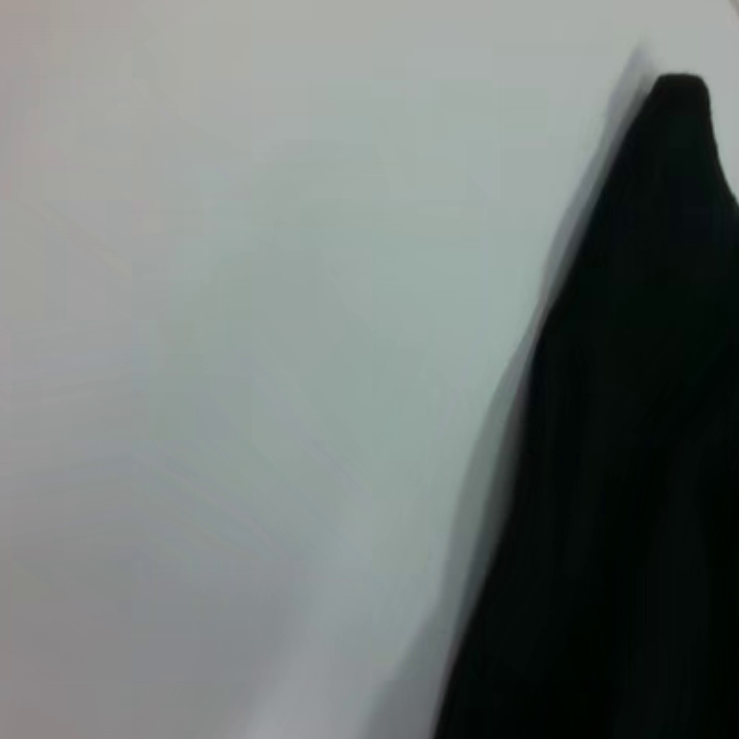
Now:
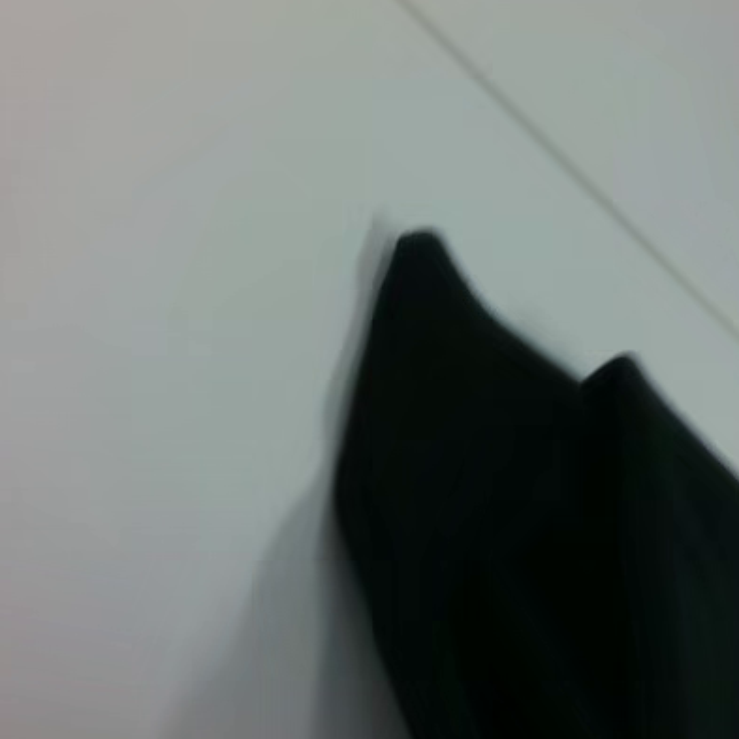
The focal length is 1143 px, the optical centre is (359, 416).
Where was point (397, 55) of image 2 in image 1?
out of view
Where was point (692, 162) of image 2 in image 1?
out of view
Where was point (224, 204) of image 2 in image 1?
out of view
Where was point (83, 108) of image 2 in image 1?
out of view
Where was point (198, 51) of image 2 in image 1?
out of view
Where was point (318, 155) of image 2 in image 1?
out of view
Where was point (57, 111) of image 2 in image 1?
out of view
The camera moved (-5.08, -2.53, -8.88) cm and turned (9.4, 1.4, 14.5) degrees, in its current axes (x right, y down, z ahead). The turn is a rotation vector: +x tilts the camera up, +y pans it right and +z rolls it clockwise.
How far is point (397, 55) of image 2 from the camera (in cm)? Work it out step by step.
Same point in image 1: out of view, so can't triangulate
Depth: about 32.4 cm
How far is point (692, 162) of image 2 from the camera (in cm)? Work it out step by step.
Same point in image 1: out of view, so can't triangulate
Depth: about 43.0 cm
